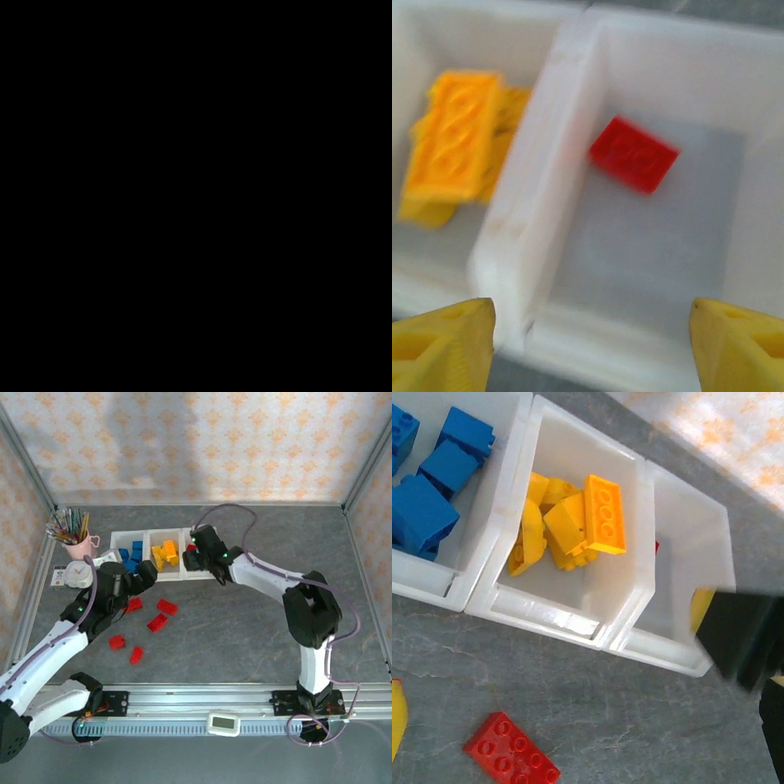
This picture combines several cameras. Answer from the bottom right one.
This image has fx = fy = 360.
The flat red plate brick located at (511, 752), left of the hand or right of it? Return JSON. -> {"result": "left"}
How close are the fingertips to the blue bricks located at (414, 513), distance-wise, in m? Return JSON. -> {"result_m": 0.183}
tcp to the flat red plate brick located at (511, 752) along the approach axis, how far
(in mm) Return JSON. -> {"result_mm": 95}
